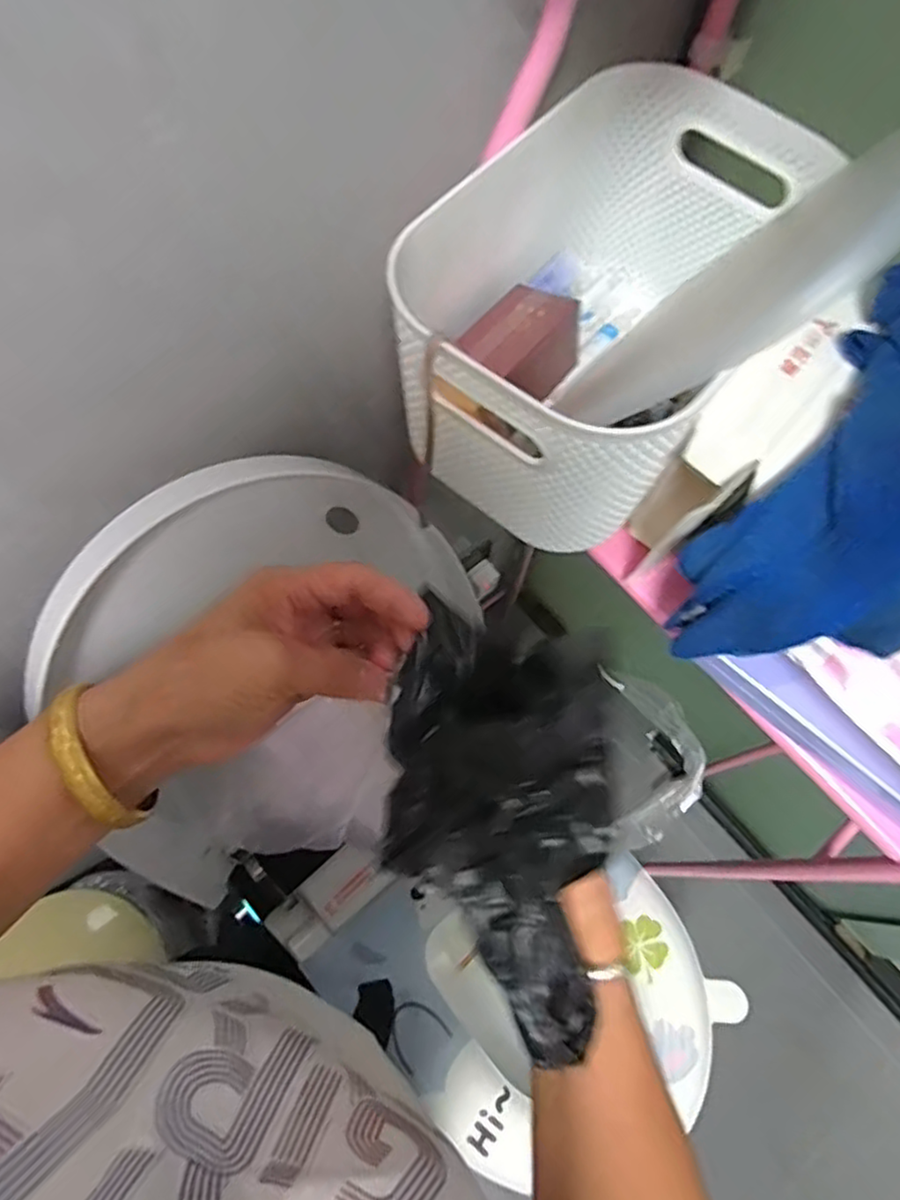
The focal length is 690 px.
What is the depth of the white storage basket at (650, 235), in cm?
43.0
